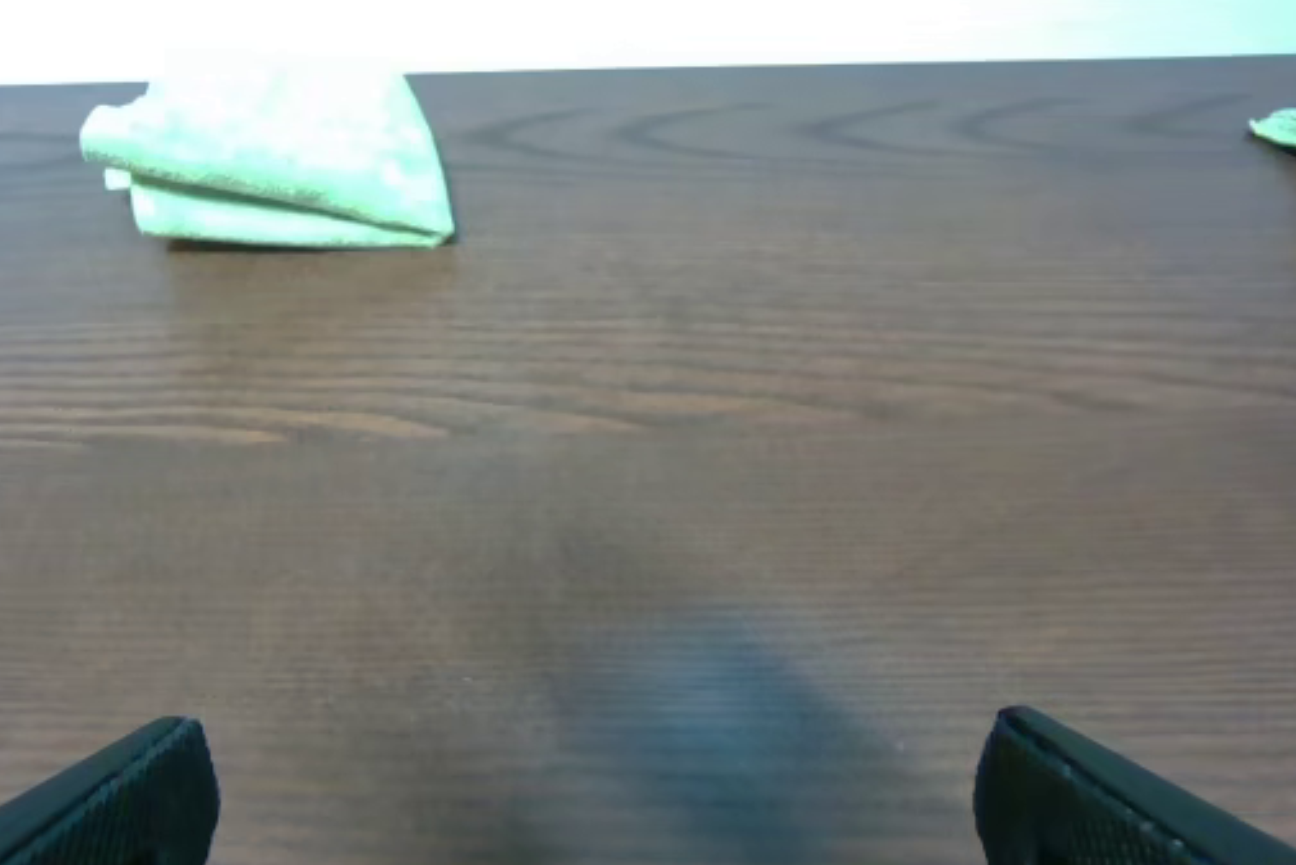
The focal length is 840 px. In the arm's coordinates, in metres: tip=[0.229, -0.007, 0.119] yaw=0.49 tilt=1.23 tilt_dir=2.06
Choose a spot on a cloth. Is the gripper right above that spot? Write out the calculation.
Cloth: at (263, 157)
Spot straight below the gripper: below the image
Gap right in the image ≈ -0.142 m
Gap up in the image ≈ 0.312 m
Image right, in the arm's axes = (cos(yaw), sin(yaw)) = (cos(0.49), sin(0.49)) = (0.882, 0.471)
Image up, in the arm's axes = (-sin(yaw), cos(yaw)) = (-0.471, 0.882)
Move = gap right × image right + gap up × image up = -0.142 × (0.882, 0.471) + 0.312 × (-0.471, 0.882) = (-0.272, 0.208) m
Goal = tip + move = (0.229, -0.007) + (-0.272, 0.208) = (-0.043, 0.201) m
Distance to move = √((-0.272)² + 0.208²) = 0.342 m
Lined up (within 0.02 m)? 0.342 ≥ 0.02, so no
